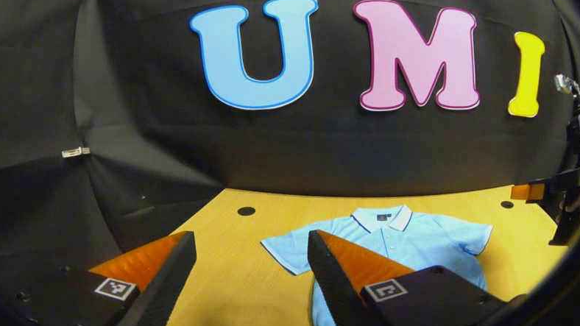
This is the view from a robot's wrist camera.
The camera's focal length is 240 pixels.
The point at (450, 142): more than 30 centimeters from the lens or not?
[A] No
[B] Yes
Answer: B
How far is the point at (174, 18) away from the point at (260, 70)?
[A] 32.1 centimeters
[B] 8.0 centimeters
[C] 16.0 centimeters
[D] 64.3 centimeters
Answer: A
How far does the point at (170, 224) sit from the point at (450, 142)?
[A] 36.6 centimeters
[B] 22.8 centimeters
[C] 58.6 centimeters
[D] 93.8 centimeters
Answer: D
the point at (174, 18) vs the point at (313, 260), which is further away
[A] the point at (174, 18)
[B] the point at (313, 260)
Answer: A
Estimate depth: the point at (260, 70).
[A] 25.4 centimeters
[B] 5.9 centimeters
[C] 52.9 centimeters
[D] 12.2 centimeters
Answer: C
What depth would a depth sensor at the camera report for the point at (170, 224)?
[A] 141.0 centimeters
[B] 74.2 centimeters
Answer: B
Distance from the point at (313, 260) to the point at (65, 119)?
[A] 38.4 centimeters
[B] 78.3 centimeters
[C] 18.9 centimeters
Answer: B
